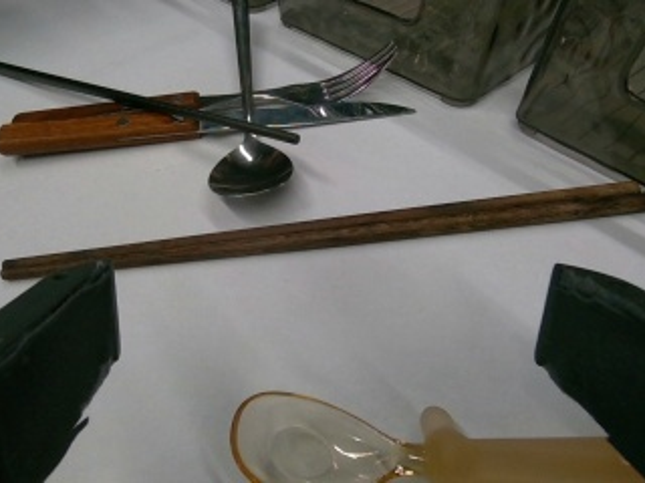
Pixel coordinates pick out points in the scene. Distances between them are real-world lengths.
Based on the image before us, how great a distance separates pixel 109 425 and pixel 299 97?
174 mm

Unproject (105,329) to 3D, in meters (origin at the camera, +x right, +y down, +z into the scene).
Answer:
(-0.039, 0.016, 0.076)

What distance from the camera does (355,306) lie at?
15.1cm

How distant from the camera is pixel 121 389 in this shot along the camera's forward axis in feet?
0.431

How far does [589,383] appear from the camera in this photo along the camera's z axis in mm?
79

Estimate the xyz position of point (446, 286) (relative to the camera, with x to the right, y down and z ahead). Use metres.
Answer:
(0.042, 0.016, 0.156)

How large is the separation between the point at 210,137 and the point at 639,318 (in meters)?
0.187

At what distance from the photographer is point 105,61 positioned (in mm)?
269

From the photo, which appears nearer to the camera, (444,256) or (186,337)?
(186,337)

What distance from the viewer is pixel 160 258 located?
0.162 m

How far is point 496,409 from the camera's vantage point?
0.129 meters

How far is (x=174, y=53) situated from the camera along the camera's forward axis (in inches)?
10.71

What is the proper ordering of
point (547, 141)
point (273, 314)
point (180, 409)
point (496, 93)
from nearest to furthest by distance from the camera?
point (180, 409), point (273, 314), point (547, 141), point (496, 93)

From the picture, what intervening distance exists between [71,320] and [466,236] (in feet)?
0.465

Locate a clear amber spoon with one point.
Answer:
(309, 447)

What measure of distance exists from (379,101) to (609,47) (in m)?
0.096

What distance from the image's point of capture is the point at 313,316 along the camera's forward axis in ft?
0.486
